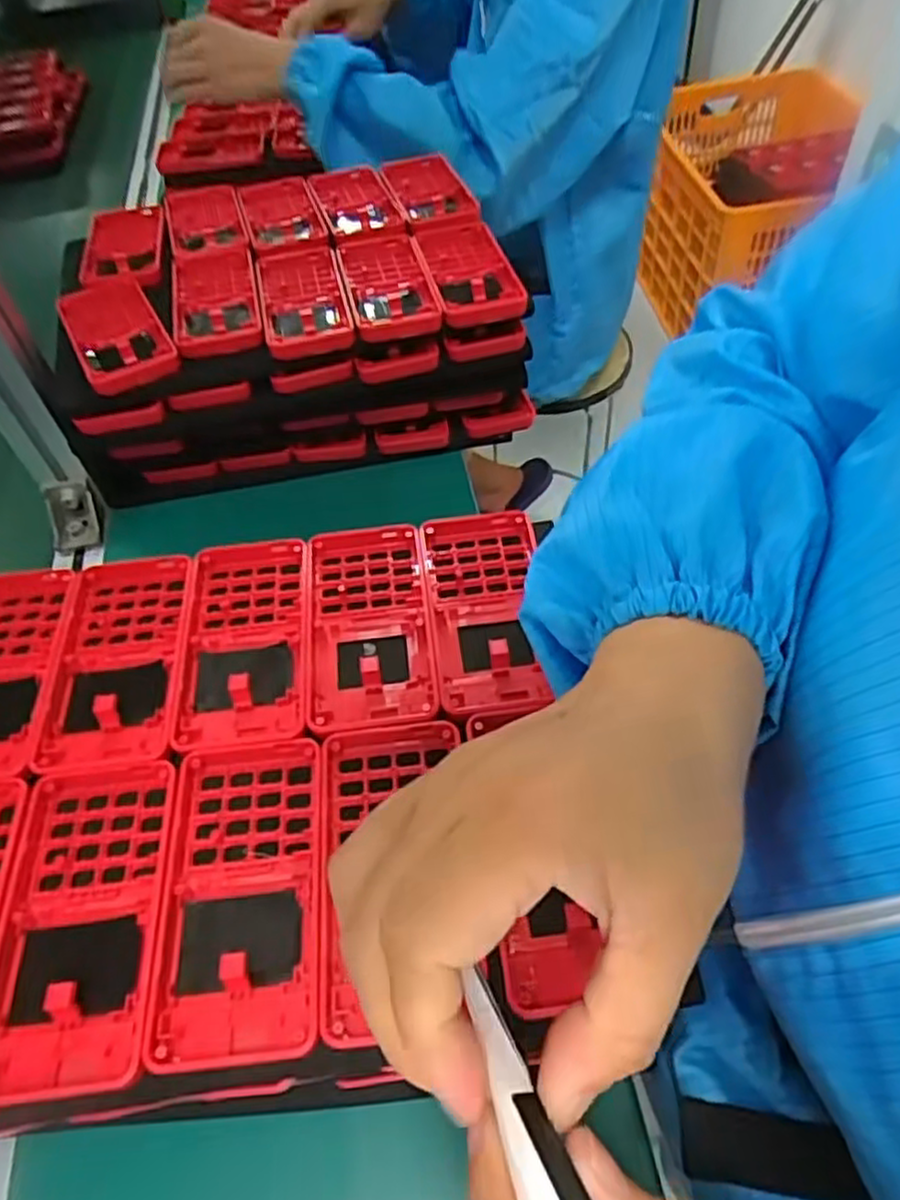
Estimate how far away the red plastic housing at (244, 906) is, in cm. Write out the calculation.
Edges: (238, 750), (232, 1068)
Actual size ≈ 12.8 cm
Apparent size = sqrt((238 - 232)^2 + (1068 - 750)^2) = 318 px
Focal length ≈ 730 px
Distance = focal length * actual size / apparent size = 730 * 12.8 / 318 = 29.4 cm
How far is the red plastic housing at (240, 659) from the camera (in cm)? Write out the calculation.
Edges: (240, 544), (240, 745)
Actual size ≈ 10.2 cm
Apparent size = 745 - 544 = 201 px
Distance = focal length * actual size / apparent size = 730 * 10.2 / 201 = 37.0 cm
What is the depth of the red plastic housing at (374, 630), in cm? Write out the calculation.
Edges: (353, 530), (376, 727)
Actual size ≈ 10.0 cm
Apparent size = sqrt((376 - 353)^2 + (727 - 530)^2) = 198 px
Distance = focal length * actual size / apparent size = 730 * 10.0 / 198 = 36.9 cm
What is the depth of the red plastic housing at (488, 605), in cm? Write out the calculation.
Edges: (475, 515), (495, 716)
Actual size ≈ 10.3 cm
Apparent size = sqrt((495 - 475)^2 + (716 - 515)^2) = 202 px
Distance = focal length * actual size / apparent size = 730 * 10.3 / 202 = 37.2 cm
